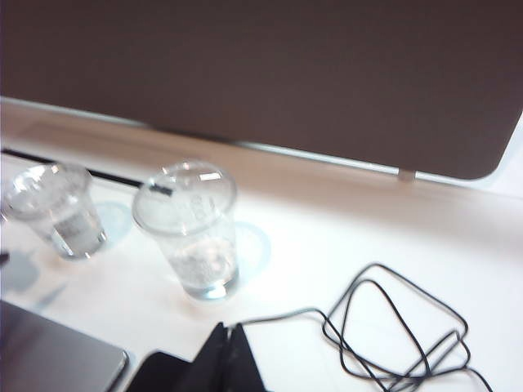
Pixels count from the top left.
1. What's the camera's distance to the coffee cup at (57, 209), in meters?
0.410 m
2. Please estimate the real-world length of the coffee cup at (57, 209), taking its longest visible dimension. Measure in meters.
0.116 m
